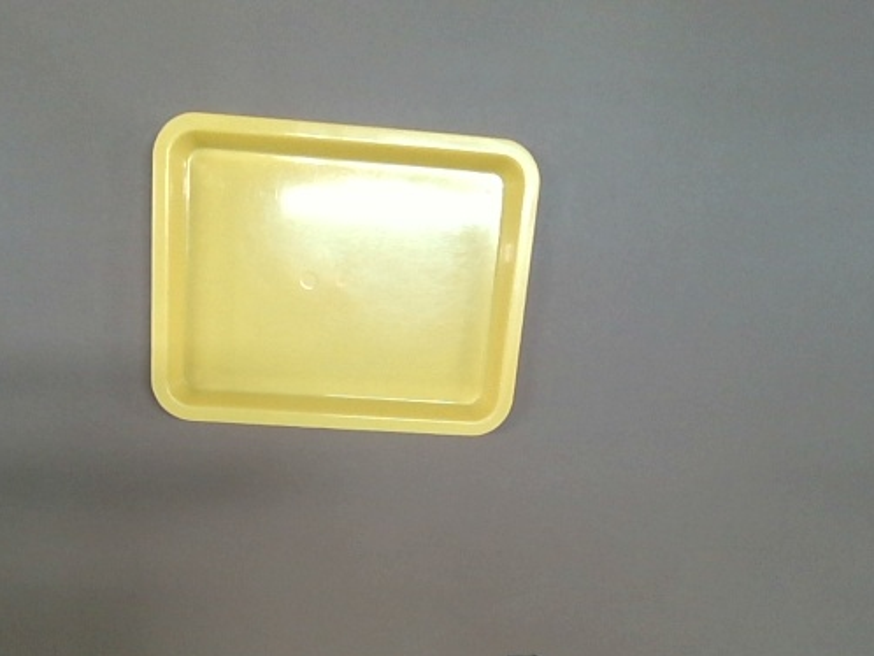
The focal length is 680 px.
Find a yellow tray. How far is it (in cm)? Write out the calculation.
Pixel: (343, 274)
Edges: (151, 264), (526, 286)
Span in pixels = √((526 - 151)² + (286 - 264)²) = 376 px
True span ≈ 33.5 cm
Depth = focal length · true span / span in pixels = 680 · 33.5 / 376 = 60.6 cm
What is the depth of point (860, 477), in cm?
69.4
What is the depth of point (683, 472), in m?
0.685
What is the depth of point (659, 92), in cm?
59.8
